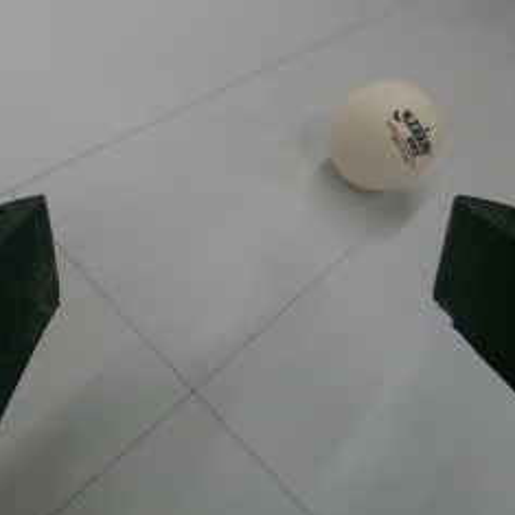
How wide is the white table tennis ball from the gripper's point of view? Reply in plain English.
The real width of the white table tennis ball is roughly 37 mm.

